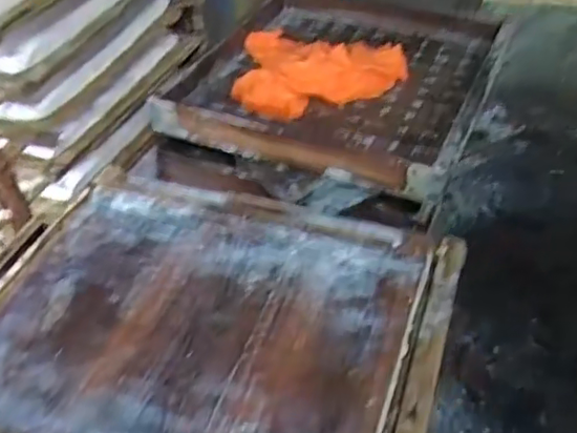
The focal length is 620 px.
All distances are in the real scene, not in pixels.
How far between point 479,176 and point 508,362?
79.0cm

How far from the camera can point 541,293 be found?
1.82 metres

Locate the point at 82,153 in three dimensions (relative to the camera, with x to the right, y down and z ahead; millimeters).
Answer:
(-428, -130, 1282)

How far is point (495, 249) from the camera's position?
202.1cm

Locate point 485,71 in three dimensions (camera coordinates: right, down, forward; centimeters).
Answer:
(36.8, -27.0, 115.4)

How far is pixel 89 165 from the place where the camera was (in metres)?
1.32

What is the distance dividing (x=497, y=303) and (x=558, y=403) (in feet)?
1.19

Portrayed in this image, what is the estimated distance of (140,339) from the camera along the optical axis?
2.379 ft

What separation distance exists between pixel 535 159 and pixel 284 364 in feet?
5.98

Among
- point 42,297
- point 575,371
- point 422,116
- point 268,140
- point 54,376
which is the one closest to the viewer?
point 54,376

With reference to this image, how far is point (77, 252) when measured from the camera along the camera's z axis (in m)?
0.84

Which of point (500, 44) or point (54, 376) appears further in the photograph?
point (500, 44)

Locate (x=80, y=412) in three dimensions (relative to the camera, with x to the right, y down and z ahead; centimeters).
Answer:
(-22.2, 20.9, 65.8)

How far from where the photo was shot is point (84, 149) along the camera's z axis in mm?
1284

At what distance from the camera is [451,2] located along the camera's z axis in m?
2.23

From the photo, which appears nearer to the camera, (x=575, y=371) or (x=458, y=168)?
(x=458, y=168)

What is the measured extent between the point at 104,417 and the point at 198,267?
224 millimetres

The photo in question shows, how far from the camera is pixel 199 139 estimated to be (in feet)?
3.71

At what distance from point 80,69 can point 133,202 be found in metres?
0.48

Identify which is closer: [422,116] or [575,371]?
[422,116]

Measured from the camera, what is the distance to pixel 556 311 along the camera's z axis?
68.13 inches

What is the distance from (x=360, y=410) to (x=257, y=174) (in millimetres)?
565

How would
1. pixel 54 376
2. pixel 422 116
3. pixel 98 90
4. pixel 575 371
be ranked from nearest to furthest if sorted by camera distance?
pixel 54 376 < pixel 422 116 < pixel 98 90 < pixel 575 371
